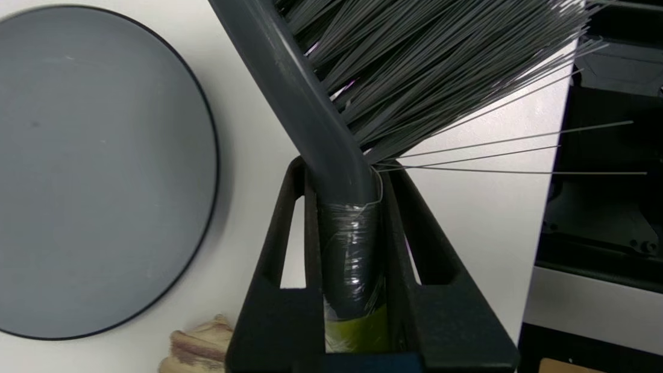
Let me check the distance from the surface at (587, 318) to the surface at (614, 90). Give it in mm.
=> 196
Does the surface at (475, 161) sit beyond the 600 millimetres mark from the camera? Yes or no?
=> no
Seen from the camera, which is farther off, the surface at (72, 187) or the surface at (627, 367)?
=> surface at (627, 367)
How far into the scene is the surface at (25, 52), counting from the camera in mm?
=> 266
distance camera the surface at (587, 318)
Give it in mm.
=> 336
